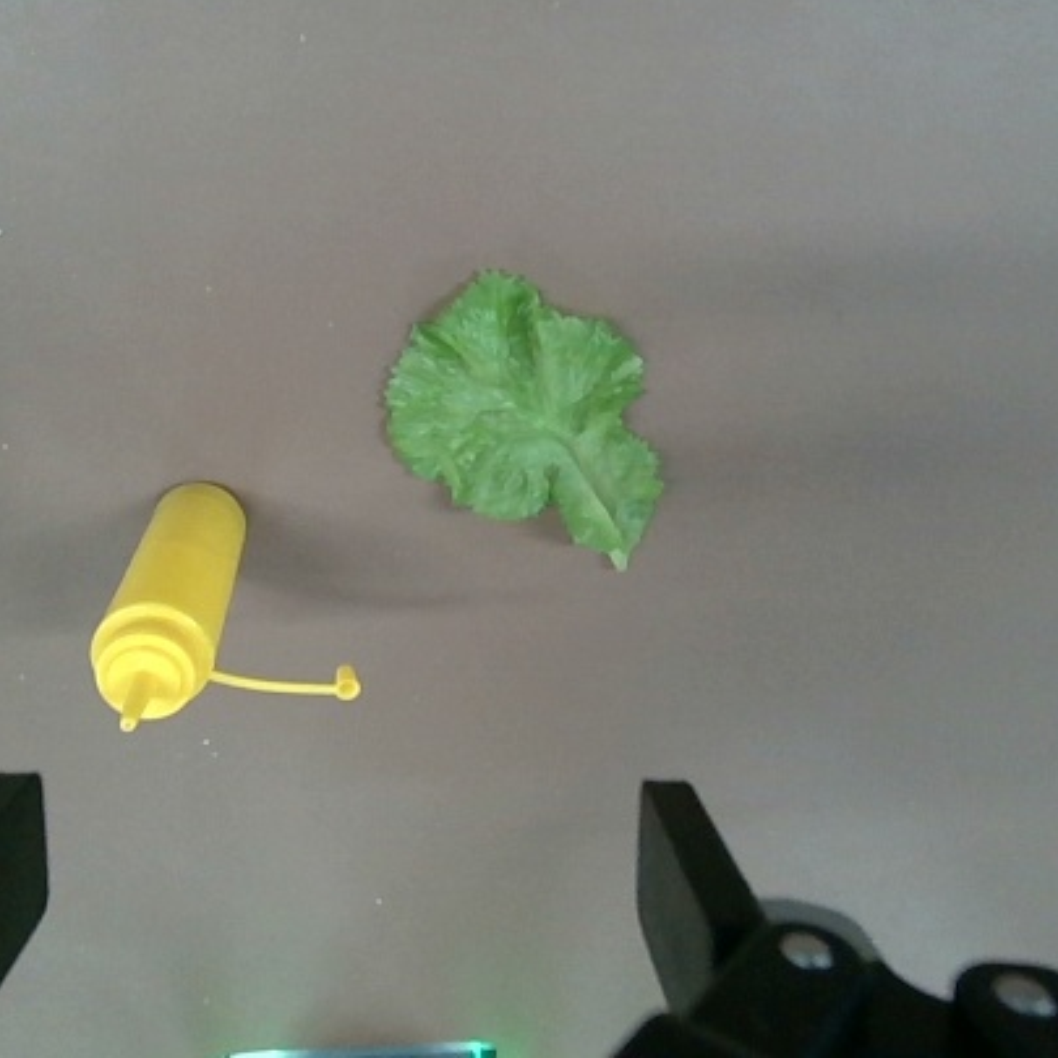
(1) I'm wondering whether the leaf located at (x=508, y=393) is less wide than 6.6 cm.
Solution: no
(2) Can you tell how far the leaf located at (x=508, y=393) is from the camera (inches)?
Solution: I'd say 19.4 in.
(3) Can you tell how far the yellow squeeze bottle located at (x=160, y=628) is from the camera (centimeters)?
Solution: The depth is 38.3 cm.
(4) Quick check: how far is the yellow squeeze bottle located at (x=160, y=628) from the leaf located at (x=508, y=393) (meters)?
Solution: approx 0.202 m
